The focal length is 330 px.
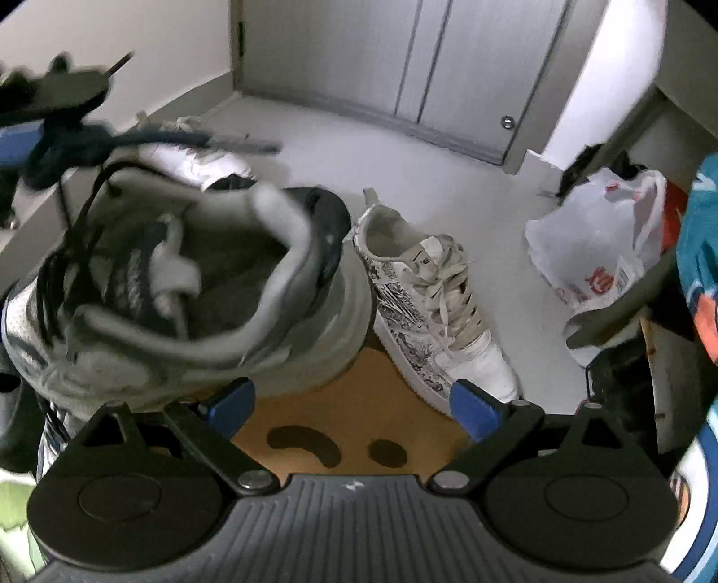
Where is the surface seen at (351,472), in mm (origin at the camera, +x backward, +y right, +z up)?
(-305, -4, -167)

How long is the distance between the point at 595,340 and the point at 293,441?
1.405ft

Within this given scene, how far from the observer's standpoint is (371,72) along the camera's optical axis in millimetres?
592

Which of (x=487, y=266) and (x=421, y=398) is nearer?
(x=421, y=398)

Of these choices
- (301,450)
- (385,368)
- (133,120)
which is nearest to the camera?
(301,450)

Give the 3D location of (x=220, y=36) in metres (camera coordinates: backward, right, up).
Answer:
(-0.558, -0.324, 0.643)

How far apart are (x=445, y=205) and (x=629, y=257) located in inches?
12.58

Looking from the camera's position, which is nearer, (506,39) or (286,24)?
(506,39)

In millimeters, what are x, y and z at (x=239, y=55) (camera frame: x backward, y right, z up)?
(-632, -290, 627)

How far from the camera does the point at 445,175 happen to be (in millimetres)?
599

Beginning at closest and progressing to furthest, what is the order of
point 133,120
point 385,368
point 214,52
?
point 385,368 → point 133,120 → point 214,52

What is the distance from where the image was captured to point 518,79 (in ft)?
1.577

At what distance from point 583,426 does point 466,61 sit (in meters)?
0.682

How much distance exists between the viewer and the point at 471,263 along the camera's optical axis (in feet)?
1.575

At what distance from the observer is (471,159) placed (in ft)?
2.125

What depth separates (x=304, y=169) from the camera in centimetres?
55.3

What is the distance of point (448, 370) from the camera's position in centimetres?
32.2

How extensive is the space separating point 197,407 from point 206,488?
0.135ft

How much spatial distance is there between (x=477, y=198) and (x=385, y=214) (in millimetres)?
303

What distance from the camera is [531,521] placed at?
4.1 cm

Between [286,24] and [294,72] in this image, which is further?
[294,72]

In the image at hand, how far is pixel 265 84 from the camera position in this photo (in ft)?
2.275

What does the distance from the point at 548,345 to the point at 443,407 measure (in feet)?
0.685
